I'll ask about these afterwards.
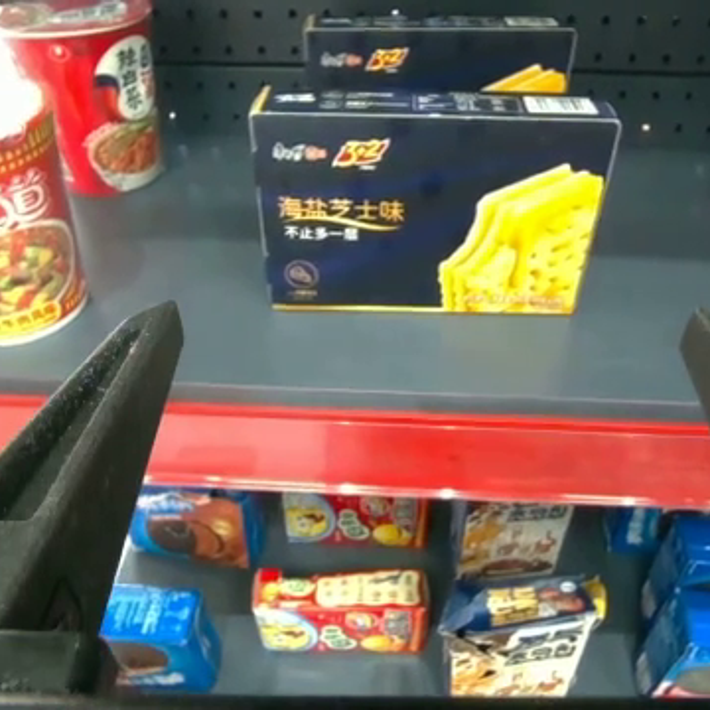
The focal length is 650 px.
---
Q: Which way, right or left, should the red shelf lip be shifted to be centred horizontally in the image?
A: Left
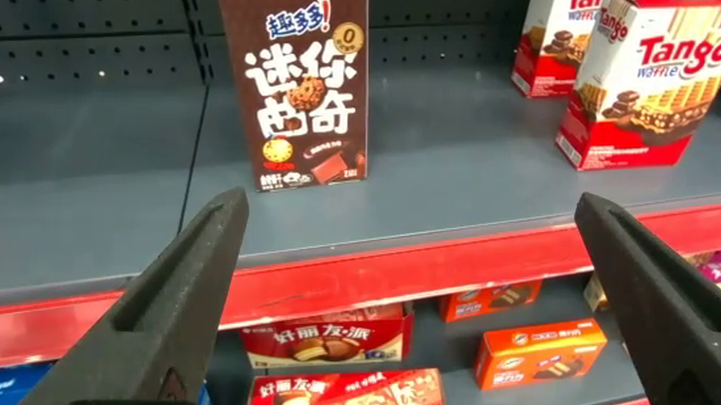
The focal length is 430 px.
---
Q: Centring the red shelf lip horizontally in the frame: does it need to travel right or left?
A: Right
